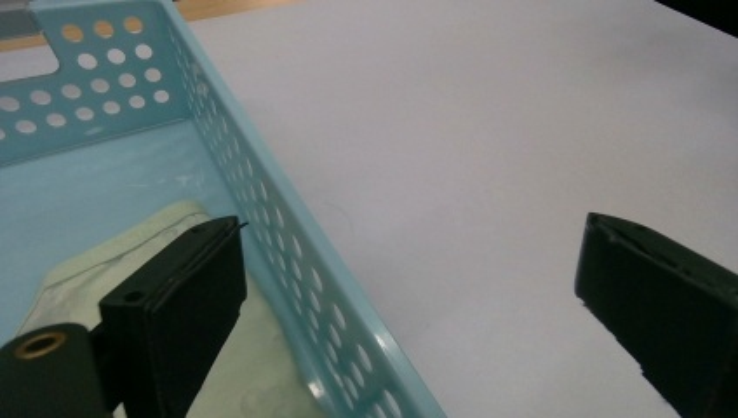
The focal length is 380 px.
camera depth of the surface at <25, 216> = 207 mm.
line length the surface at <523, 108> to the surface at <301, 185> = 203 mm.
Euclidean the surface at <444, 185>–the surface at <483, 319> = 95 mm.
